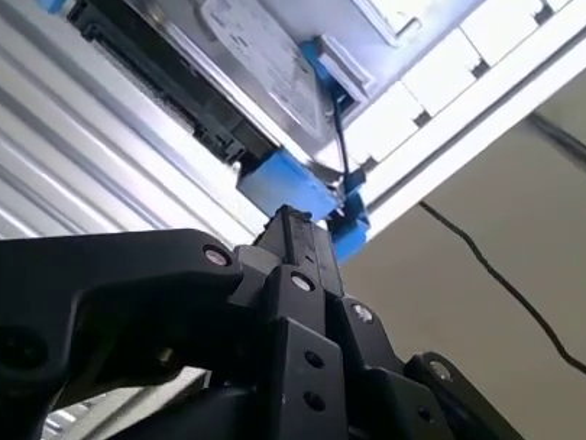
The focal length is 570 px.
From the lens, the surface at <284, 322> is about 9 cm away.
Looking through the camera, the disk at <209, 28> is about 19 cm away.
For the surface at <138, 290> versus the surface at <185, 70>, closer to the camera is the surface at <138, 290>.
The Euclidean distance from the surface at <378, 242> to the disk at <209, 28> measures 117 cm.
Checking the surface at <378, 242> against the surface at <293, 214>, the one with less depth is the surface at <293, 214>.
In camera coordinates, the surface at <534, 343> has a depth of 148 cm.
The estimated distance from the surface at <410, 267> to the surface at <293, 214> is 125 cm.
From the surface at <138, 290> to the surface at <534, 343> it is 158 cm.
